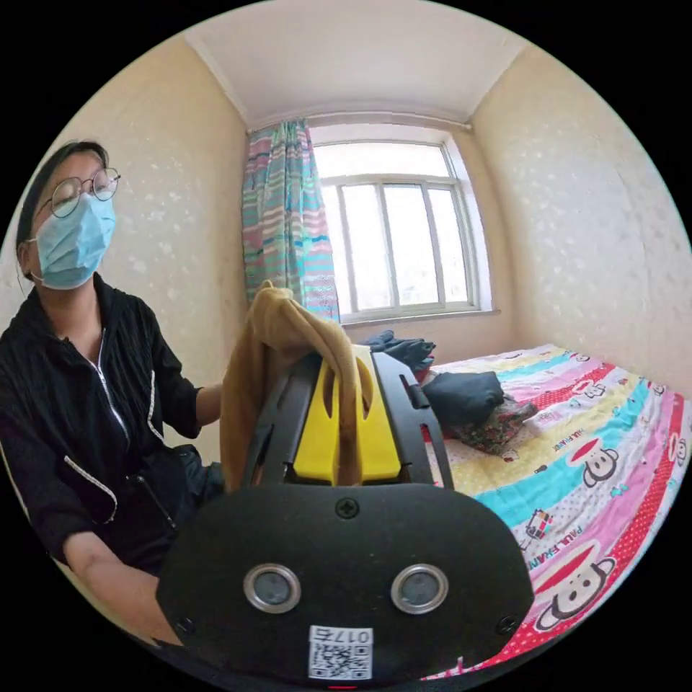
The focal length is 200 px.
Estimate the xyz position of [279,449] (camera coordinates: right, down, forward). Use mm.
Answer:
(-23, 35, 64)

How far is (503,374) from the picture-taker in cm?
103.3

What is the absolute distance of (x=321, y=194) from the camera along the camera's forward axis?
1.50 meters

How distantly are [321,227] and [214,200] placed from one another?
0.93 meters

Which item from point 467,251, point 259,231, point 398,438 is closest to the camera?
point 398,438

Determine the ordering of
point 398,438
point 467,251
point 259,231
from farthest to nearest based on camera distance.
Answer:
point 467,251 → point 259,231 → point 398,438

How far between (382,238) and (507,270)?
1.44 m

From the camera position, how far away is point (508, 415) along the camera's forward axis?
1.727ft

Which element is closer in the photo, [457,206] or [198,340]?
[198,340]

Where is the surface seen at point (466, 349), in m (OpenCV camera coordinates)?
(1.244, -0.017, 1.840)

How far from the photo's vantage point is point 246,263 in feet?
5.41

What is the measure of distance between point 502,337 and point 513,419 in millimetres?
1781

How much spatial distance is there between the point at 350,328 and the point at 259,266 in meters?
1.01

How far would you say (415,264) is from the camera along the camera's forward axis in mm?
1960

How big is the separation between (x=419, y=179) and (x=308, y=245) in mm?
1600

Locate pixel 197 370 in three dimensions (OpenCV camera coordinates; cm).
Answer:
(-87.0, 11.8, 100.2)

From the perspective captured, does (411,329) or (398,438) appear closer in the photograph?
(398,438)

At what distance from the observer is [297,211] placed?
4.859 ft

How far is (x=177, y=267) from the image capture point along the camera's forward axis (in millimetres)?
832

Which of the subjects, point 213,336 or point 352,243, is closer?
point 213,336

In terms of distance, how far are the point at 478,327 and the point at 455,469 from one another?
178.8cm

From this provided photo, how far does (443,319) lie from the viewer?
179.1 centimetres

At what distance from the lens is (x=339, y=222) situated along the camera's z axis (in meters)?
1.85
